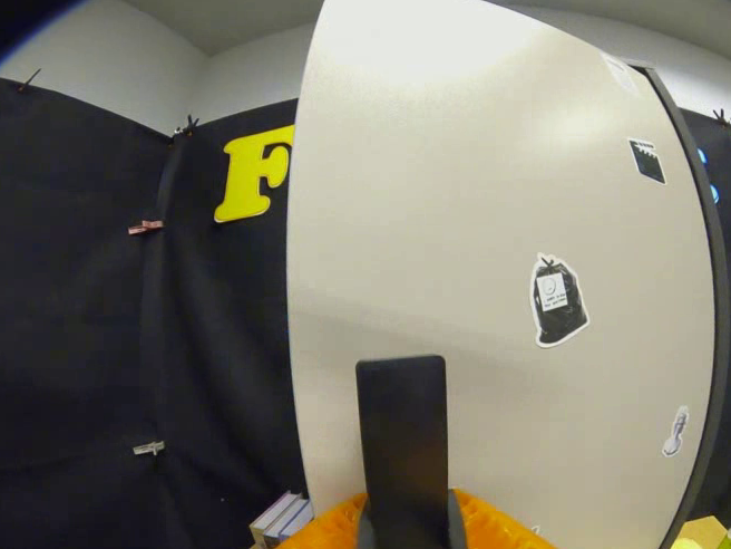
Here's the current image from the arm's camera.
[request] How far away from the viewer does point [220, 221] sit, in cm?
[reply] 98.9
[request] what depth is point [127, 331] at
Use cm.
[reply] 86.8
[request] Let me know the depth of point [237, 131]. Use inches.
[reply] 41.2
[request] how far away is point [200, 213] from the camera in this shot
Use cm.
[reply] 100.1
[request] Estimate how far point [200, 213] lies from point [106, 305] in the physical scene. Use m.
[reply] 0.401
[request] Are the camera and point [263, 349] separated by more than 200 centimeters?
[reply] No
